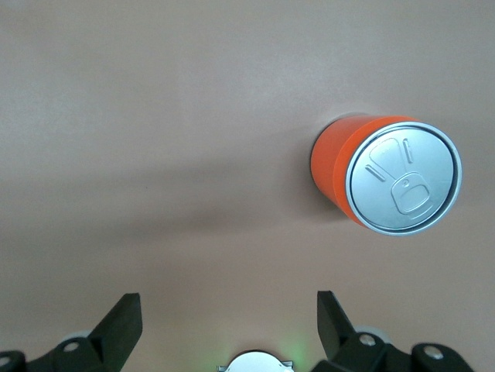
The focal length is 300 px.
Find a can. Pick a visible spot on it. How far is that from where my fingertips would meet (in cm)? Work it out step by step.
Where the fingertips would meet: at (229, 296), depth ≈ 16.4 cm
Can: at (389, 170), depth ≈ 41.8 cm
Forward = object depth - fingertip depth = 41.8 - 16.4 = 25.4 cm
Right of the fingertips ≈ 20.7 cm
Down from the fingertips ≈ -8.4 cm
Straight-line distance = sqrt(forward^2 + right^2 + down^2) = sqrt(25.4^2 + 20.7^2 + (-8.4)^2) = 33.8 cm
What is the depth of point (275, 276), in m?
0.685
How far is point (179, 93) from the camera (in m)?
0.594
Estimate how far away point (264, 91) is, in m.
0.593
